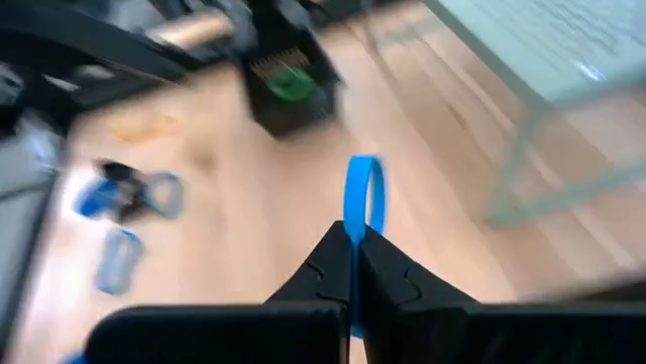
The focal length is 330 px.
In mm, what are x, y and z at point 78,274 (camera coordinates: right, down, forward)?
(-273, 106, 365)

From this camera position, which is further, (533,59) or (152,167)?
(152,167)

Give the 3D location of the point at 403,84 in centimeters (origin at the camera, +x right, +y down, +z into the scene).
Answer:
(10.5, -12.3, 42.3)

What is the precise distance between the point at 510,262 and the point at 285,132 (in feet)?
0.888

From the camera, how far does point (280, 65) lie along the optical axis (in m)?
0.484

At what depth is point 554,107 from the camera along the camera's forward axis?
6.88 inches

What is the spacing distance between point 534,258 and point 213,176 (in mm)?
345

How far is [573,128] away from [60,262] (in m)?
0.586

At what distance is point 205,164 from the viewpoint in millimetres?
419

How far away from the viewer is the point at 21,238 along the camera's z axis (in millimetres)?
415

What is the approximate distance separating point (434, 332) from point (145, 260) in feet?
1.243

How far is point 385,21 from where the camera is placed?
1.664ft

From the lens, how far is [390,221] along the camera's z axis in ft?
1.052

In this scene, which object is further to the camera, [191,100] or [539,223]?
[191,100]

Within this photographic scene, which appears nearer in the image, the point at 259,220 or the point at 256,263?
the point at 256,263

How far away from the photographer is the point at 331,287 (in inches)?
2.50

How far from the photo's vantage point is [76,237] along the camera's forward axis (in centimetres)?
39.6
